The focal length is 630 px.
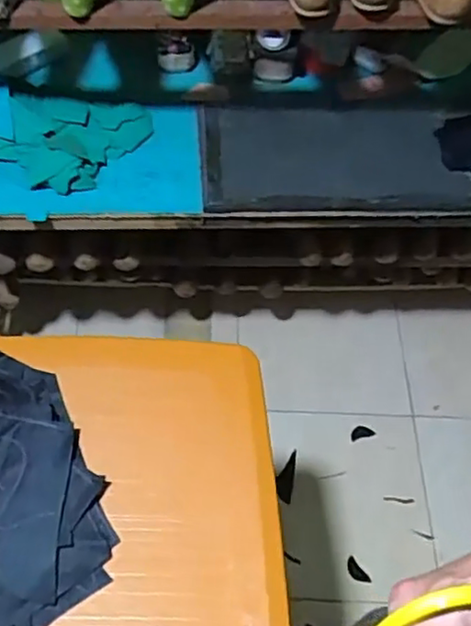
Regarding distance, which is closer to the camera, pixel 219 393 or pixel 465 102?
pixel 219 393

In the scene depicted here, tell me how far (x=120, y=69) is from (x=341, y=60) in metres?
0.400

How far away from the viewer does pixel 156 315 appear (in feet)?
5.211

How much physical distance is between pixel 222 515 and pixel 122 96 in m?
0.815

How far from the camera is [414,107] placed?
1.155 metres

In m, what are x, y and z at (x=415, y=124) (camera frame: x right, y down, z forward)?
(0.305, -0.323, 1.104)

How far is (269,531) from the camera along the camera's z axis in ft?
2.076

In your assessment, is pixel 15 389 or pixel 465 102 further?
pixel 465 102

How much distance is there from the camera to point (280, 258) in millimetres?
1230

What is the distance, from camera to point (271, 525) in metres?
0.636

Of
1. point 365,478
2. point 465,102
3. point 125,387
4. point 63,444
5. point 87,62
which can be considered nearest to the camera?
point 63,444

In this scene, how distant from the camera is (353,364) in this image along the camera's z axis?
1.555m

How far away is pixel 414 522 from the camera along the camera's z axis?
1391 millimetres

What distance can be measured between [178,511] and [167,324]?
3.256 ft

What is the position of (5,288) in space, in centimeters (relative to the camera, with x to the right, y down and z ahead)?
(-48.8, -5.2, 130.2)

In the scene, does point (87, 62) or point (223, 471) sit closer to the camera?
point (223, 471)

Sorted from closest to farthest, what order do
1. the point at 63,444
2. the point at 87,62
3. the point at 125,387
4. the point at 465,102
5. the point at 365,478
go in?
1. the point at 63,444
2. the point at 125,387
3. the point at 87,62
4. the point at 465,102
5. the point at 365,478

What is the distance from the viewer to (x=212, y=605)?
58.7cm

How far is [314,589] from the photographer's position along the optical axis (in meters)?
1.296

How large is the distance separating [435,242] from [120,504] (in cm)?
83.2

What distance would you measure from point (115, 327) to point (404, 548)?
0.833 m

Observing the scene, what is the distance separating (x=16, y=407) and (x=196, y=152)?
1.908 ft

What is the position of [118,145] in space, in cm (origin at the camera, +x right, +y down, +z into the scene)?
(-19.4, -27.9, 103.6)
